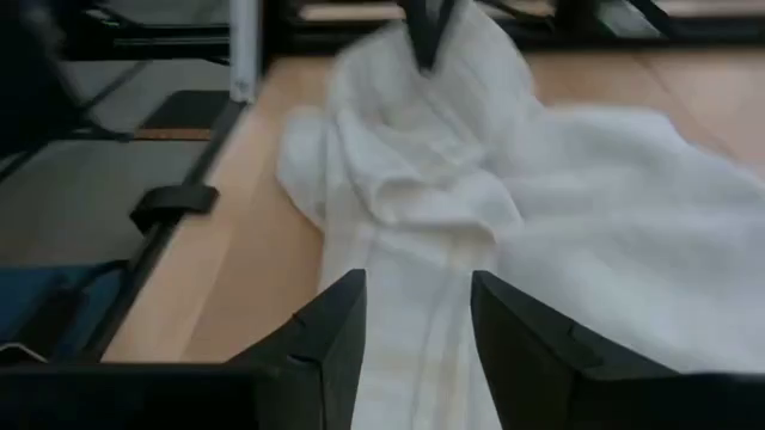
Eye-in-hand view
Do I correct left or right to get aligned with the cloth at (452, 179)?
Right.
Estimate how much forward motion is left before the fingertips come level with the cloth.
Around 16.6 cm.
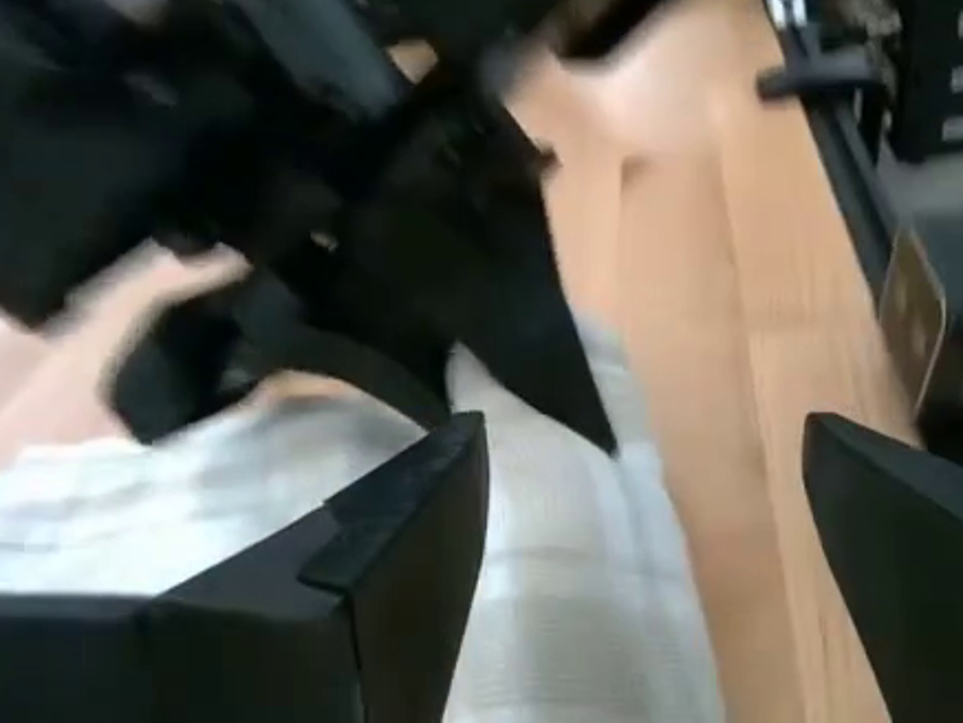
Do I correct left or right to get aligned with the cloth at (106, 516)?
Left.
Estimate how much forward motion is left before the fingertips come level with the cloth at (106, 516).
Around 11.8 cm.
